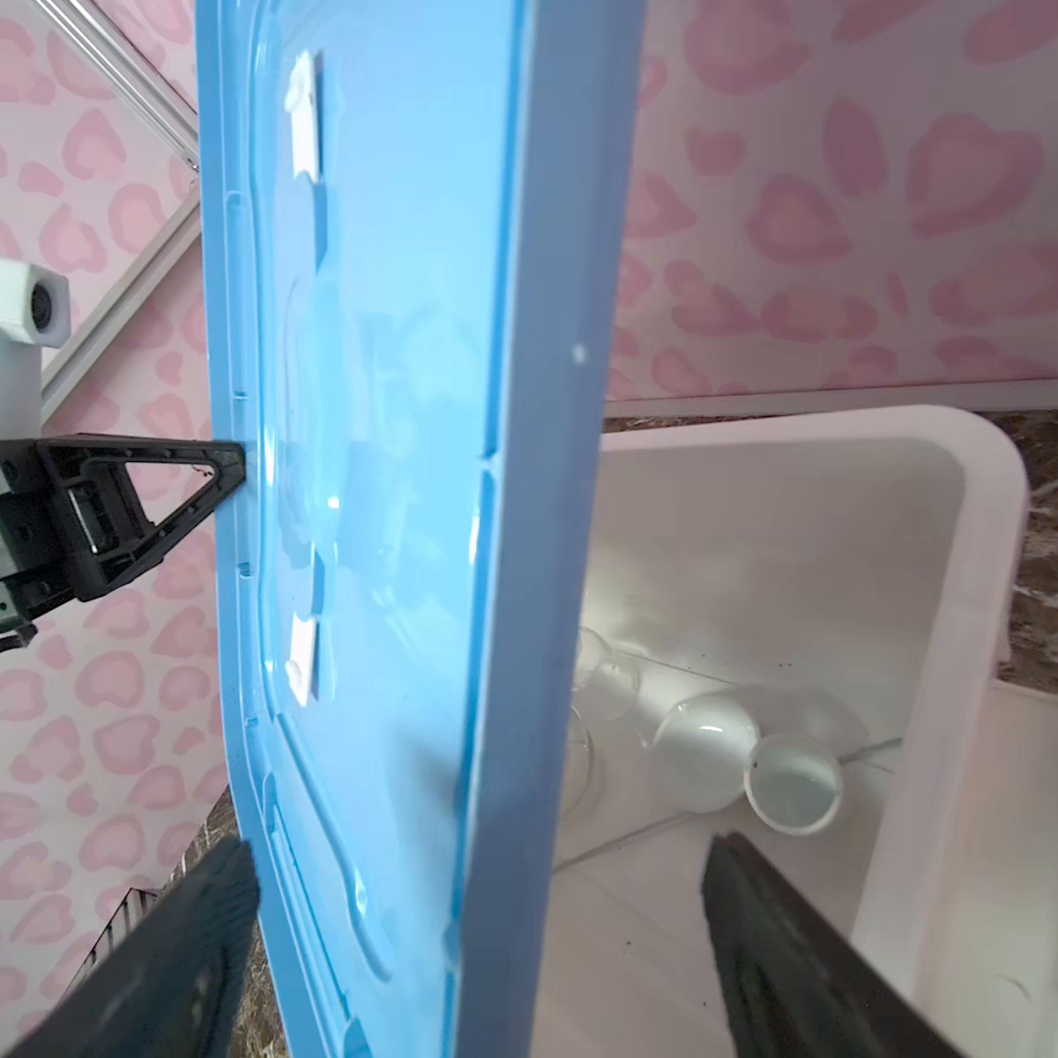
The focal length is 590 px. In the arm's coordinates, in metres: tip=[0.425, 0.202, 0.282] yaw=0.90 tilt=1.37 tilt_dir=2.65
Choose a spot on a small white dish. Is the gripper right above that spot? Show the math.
Small white dish: at (705, 736)
Spot straight below the gripper: (467, 869)
Offset right in the image: about -0.035 m (measured parallel to the ground, though from here the point appears right of the landing spot)
Offset up in the image: about 0.145 m
Image right, in the arm's axes = (cos(yaw), sin(yaw)) = (cos(0.90), sin(0.90)) = (0.622, 0.783)
Image up, in the arm's axes = (-sin(yaw), cos(yaw)) = (-0.783, 0.622)
Move = offset right * image right + offset up * image up = -0.035 * (0.622, 0.783) + 0.145 * (-0.783, 0.622) = (-0.135, 0.063) m
New position = tip + move = (0.425, 0.202) + (-0.135, 0.063) = (0.290, 0.265) m
Distance to move = sqrt((-0.135)^2 + 0.063^2) = 0.149 m
Lined up (within 0.02 m)? 0.149 >= 0.02, so no
